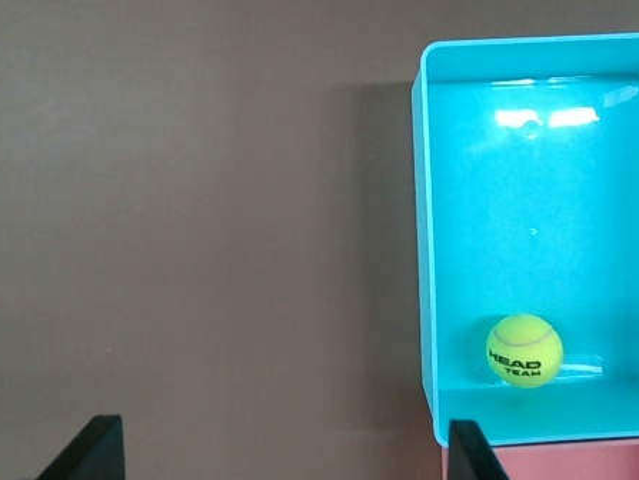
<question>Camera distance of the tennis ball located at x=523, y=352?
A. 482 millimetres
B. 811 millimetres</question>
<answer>A</answer>
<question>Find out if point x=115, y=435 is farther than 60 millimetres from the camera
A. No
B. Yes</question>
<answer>B</answer>
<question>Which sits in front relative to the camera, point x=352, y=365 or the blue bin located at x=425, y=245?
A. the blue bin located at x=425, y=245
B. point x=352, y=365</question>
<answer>A</answer>
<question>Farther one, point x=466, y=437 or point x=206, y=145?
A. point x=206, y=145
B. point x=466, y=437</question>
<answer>A</answer>
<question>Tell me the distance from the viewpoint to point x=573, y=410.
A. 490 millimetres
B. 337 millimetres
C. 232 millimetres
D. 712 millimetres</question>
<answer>A</answer>
